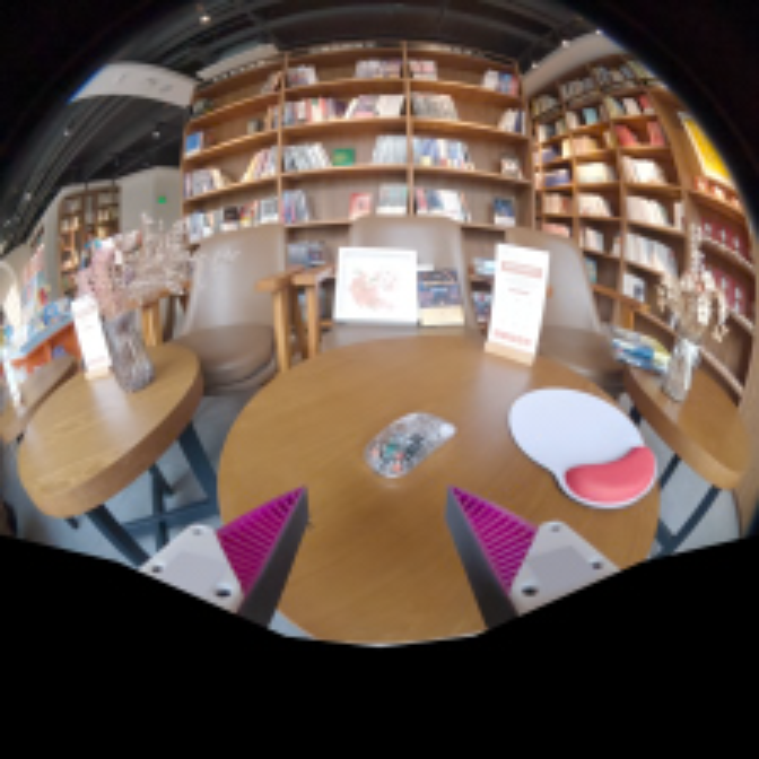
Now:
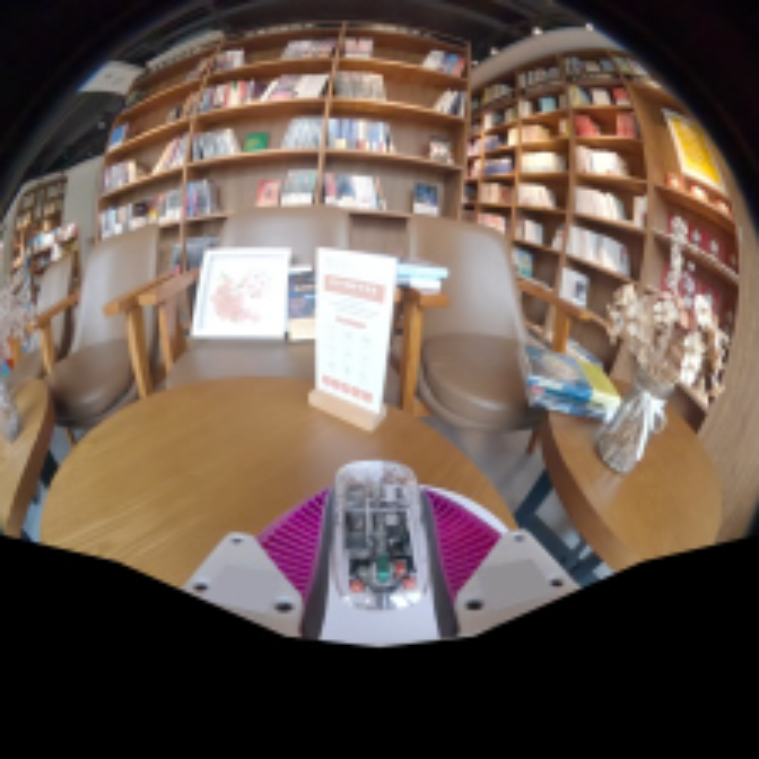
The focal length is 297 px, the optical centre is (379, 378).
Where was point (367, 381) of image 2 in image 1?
[528, 331]
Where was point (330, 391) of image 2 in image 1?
[499, 341]
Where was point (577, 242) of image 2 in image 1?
[633, 248]
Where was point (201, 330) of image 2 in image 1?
[342, 314]
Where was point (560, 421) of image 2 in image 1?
[636, 372]
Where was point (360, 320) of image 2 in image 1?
[526, 289]
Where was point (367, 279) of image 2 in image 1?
[530, 263]
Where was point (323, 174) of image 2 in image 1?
[414, 188]
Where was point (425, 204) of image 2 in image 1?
[503, 217]
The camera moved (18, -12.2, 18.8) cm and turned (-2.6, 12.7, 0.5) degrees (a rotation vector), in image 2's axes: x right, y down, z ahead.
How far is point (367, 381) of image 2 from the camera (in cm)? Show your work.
Match in image 1: (528, 331)
Lens distortion: too large to triangulate
Depth by eye ≈ 37.5 cm
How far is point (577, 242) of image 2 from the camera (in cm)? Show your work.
Match in image 1: (633, 248)
Lens distortion: too large to triangulate
Depth by eye ≈ 172.3 cm
